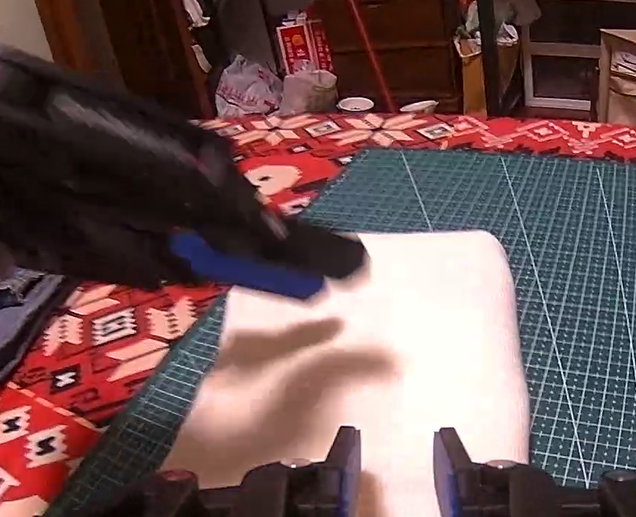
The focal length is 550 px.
From the viewpoint of this photo, the surface at column 513, row 181 is 406 mm away.
The depth at the green cutting mat at column 600, row 293 is 278 mm.
Subtracting the depth of the surface at column 559, row 500 from that of the surface at column 148, row 0 gives 2155 mm.
The depth at the surface at column 526, row 136 is 480 mm.
The surface at column 201, row 94 appears at a camera distance of 2125 mm.
Judging by eye, the surface at column 306, row 130 is 592 mm from the camera.
The surface at column 137, row 128 is at a depth of 116 mm.
